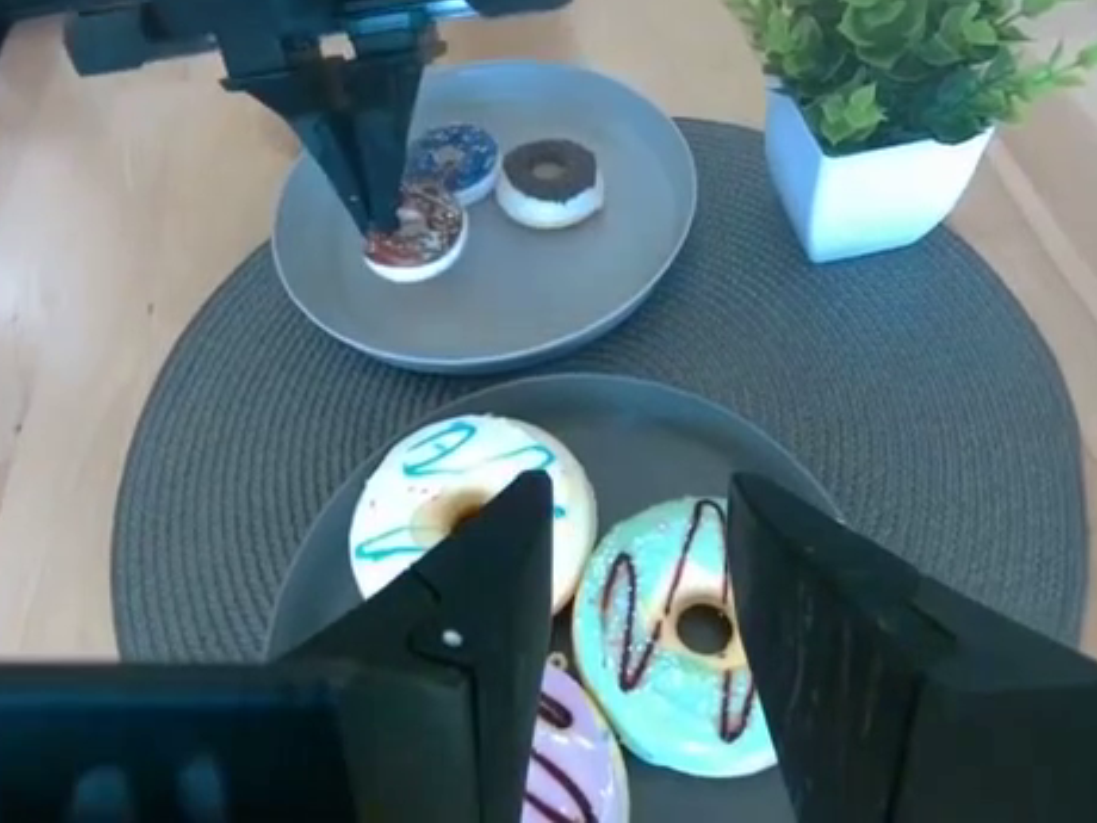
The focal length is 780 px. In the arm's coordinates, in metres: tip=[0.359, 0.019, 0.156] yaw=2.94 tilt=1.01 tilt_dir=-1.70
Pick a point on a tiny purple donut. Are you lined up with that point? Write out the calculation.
Tiny purple donut: at (454, 158)
Where the gripper would land if lowered vertically: (669, 744)
Error right in the picture ≈ -0.083 m
Error up in the picture ≈ 0.262 m
Picture right, in the arm's axes = (cos(yaw), sin(yaw)) = (cos(2.94), sin(2.94)) = (-0.980, 0.200)
Picture up, in the arm's axes = (-sin(yaw), cos(yaw)) = (-0.200, -0.980)
Move = error right * picture right + error up * picture up = -0.083 * (-0.980, 0.200) + 0.262 * (-0.200, -0.980) = (0.029, -0.273) m
New position = tip + move = (0.359, 0.019) + (0.029, -0.273) = (0.388, -0.254) m
Distance to move = sqrt(0.029^2 + (-0.273)^2) = 0.275 m
Lined up (within 0.02 m)? 0.275 >= 0.02, so no
